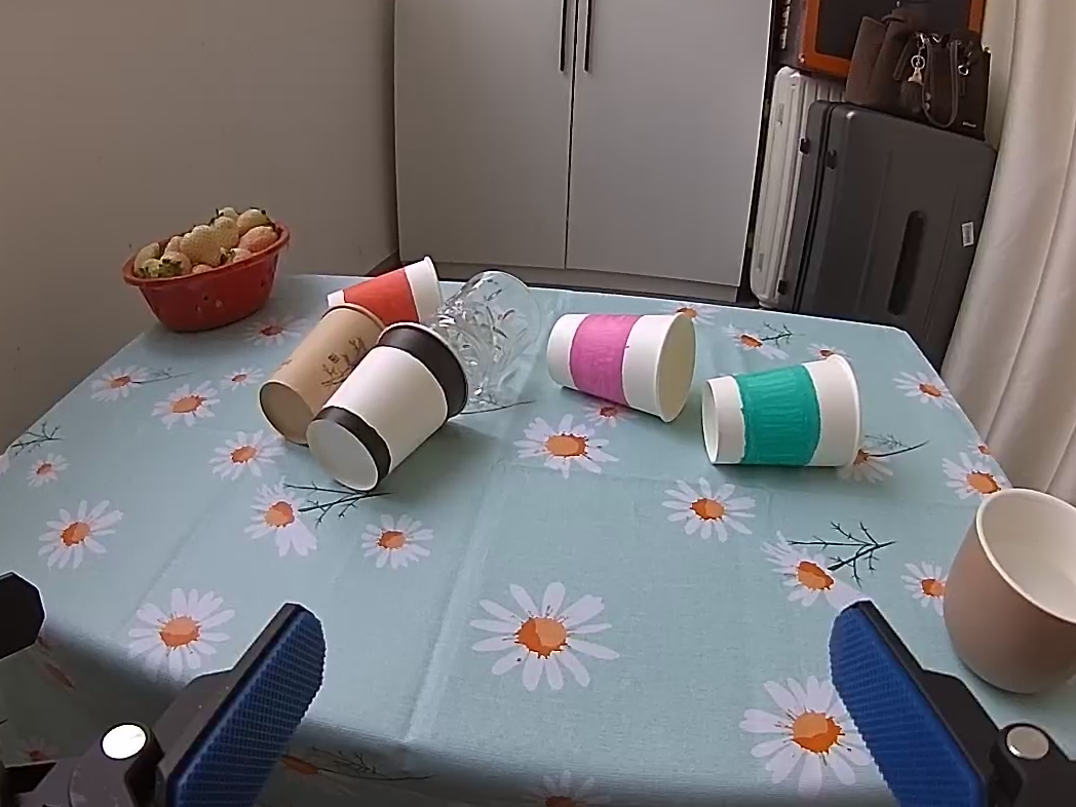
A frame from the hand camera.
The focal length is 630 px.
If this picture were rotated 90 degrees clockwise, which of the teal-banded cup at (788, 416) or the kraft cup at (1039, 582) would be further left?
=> The kraft cup
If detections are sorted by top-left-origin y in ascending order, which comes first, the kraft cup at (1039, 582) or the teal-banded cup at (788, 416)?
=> The teal-banded cup
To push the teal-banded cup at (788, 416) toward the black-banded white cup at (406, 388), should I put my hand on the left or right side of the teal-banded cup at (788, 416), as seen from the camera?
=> Right
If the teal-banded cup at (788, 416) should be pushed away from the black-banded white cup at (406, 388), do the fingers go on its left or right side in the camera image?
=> Left
